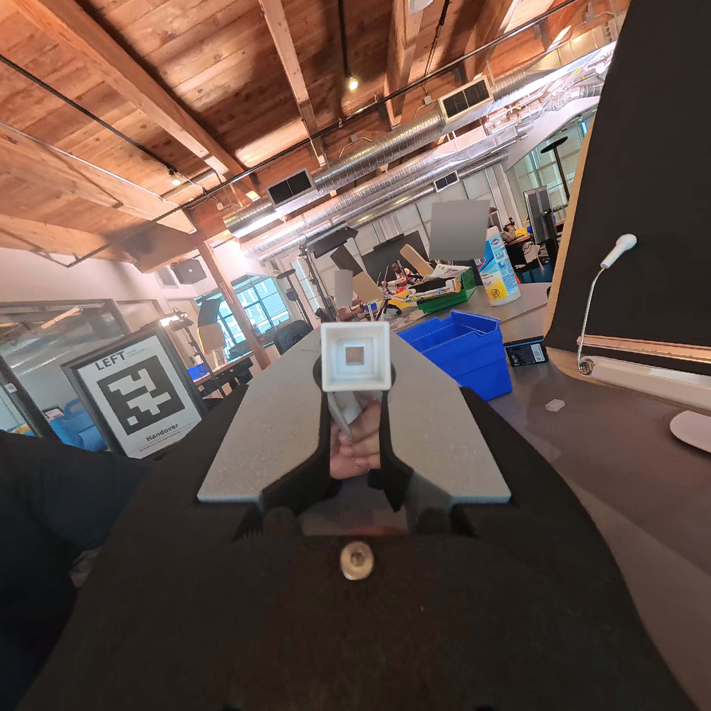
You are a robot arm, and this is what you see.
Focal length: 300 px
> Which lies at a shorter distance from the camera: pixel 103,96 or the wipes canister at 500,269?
the wipes canister at 500,269
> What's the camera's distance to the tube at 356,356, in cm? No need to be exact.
10 centimeters
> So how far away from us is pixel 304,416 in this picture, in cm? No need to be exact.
8 centimeters
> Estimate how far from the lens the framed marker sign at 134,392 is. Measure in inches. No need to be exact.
29 inches
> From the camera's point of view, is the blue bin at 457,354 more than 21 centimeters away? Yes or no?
yes
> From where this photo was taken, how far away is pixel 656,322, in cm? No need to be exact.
18 centimeters
